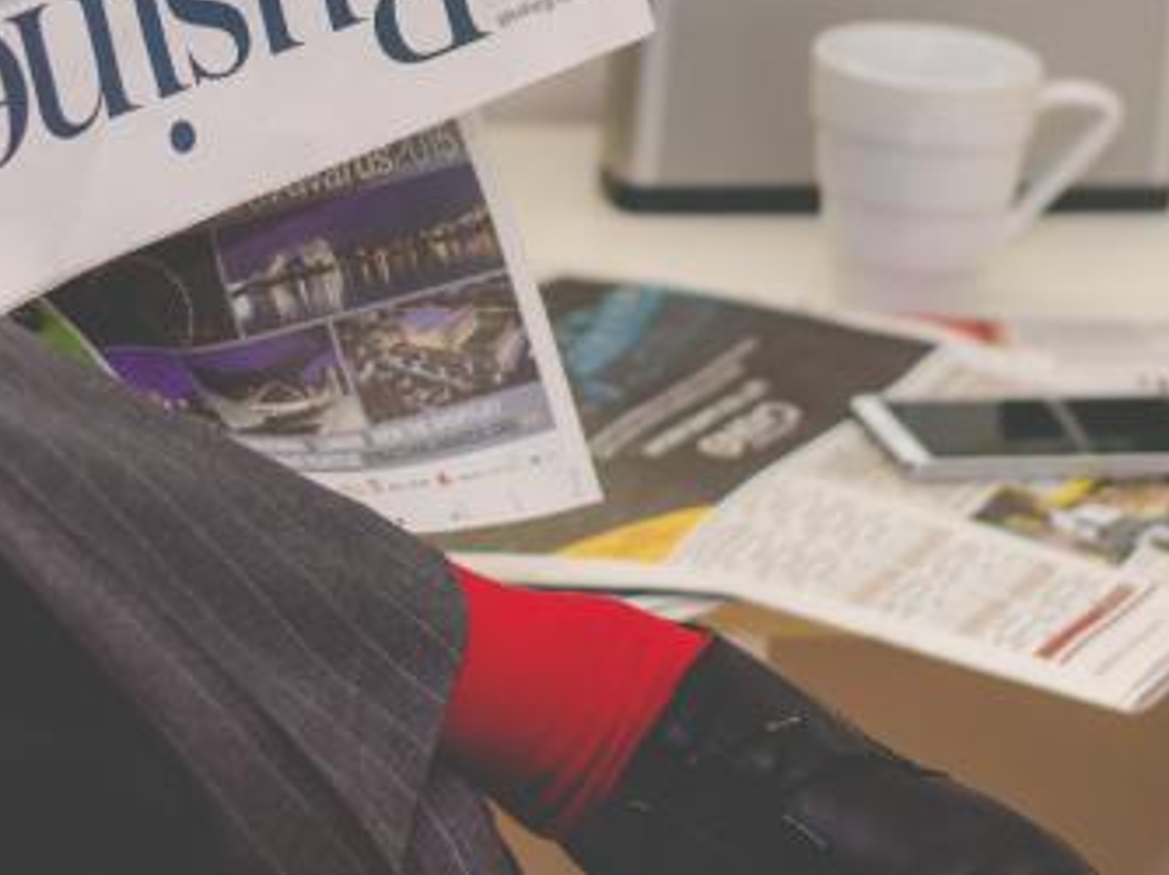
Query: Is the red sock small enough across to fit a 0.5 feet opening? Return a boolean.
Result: True
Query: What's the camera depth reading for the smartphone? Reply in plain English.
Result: The distance from the camera to the smartphone is 4.9 feet.
